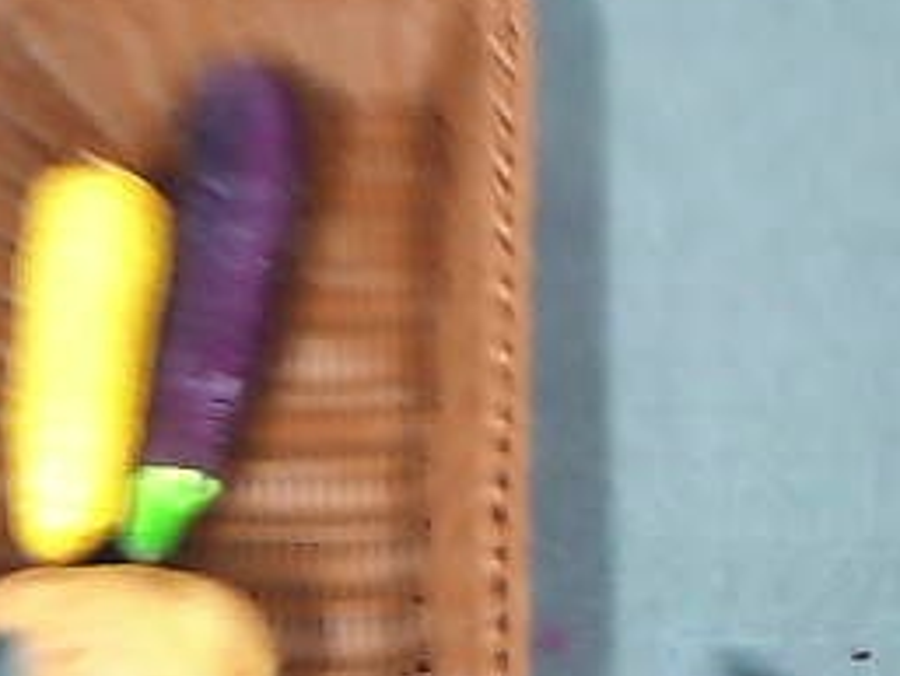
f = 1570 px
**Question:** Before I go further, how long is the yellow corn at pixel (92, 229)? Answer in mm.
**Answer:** 125 millimetres

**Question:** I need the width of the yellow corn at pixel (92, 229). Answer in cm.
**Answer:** 4.5 centimetres

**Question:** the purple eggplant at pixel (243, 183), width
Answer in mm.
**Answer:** 33 millimetres

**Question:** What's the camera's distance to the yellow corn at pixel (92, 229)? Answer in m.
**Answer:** 0.493 metres

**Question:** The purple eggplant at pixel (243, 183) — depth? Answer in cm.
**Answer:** 49.8 centimetres

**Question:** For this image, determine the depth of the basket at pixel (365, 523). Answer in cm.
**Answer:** 49.3 centimetres

